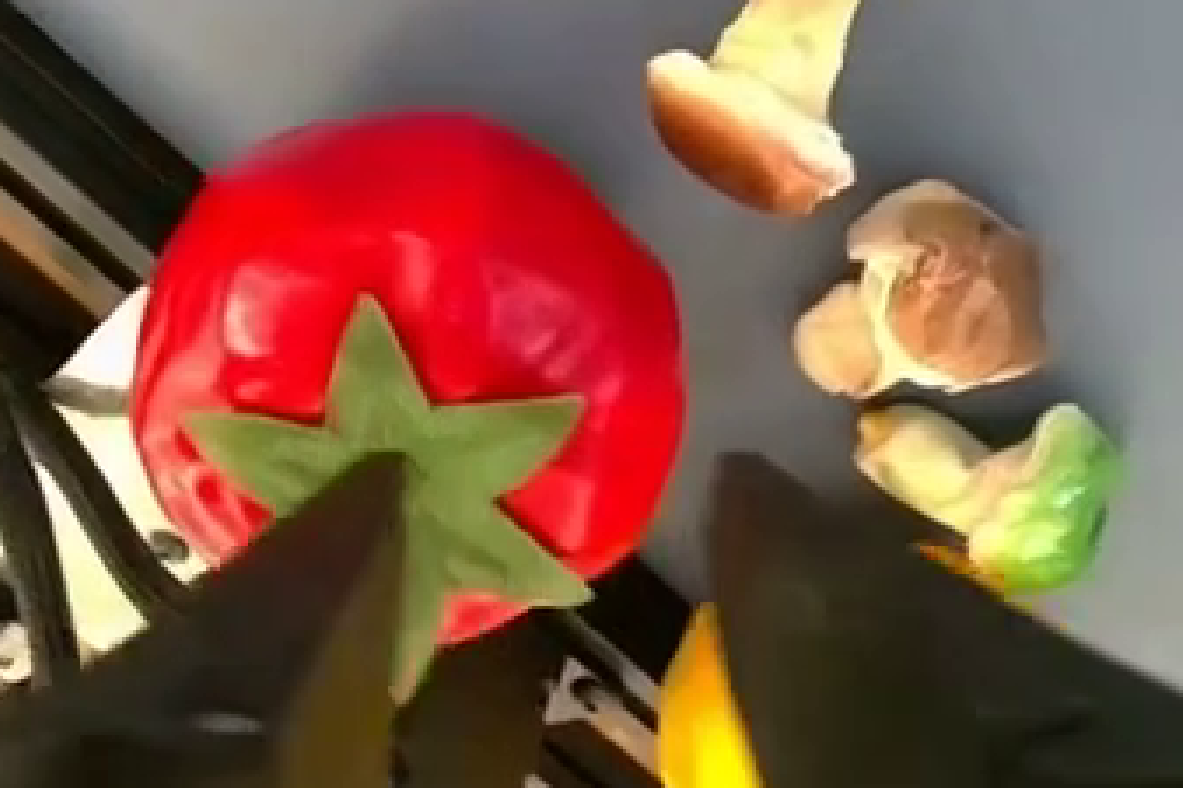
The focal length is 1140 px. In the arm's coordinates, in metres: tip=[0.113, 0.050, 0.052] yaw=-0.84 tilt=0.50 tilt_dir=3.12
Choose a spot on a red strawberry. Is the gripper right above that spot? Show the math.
Red strawberry: pixel (414, 372)
Going straight down, the gripper lands at: (591, 365)
Offset right in the picture ≈ -0.018 m
Offset up in the picture ≈ 0.001 m
Picture right, in the arm's axes = (cos(yaw), sin(yaw)) = (cos(-0.84), sin(-0.84)) = (0.667, -0.745)
Picture up, in the arm's axes = (-sin(yaw), cos(yaw)) = (0.745, 0.667)
Move = offset right × picture right + offset up × picture up = -0.018 × (0.667, -0.745) + 0.001 × (0.745, 0.667) = (-0.011, 0.014) m
New position = tip + move = (0.113, 0.050) + (-0.011, 0.014) = (0.102, 0.064) m
Length of the move = √((-0.011)² + 0.014²) = 0.018 m
Lined up (within 0.02 m)? 0.018 < 0.02, so yes
